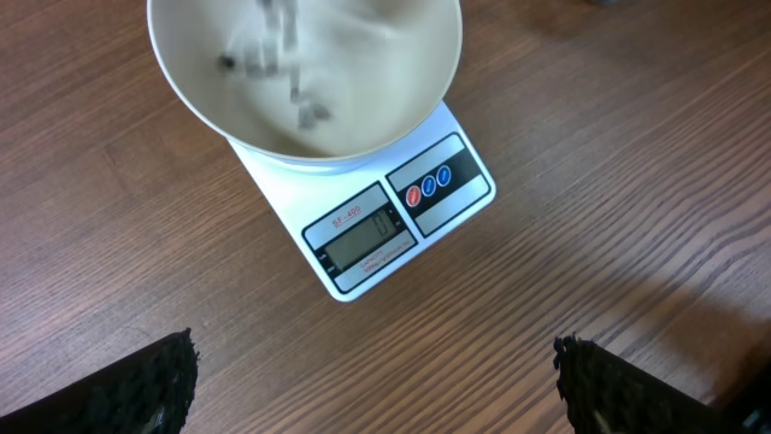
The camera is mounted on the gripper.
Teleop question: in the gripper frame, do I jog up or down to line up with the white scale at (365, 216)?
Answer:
down
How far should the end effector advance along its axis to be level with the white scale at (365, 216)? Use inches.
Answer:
7.2 inches
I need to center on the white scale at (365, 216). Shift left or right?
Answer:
left
